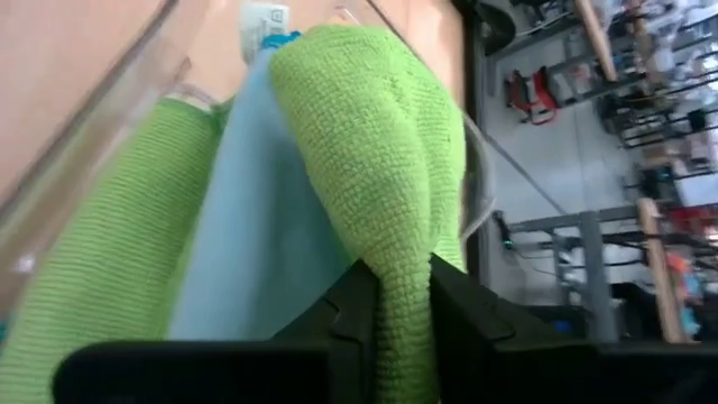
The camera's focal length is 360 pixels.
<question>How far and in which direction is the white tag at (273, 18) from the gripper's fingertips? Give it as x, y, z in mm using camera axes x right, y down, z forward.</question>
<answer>(-45, -92, 35)</answer>
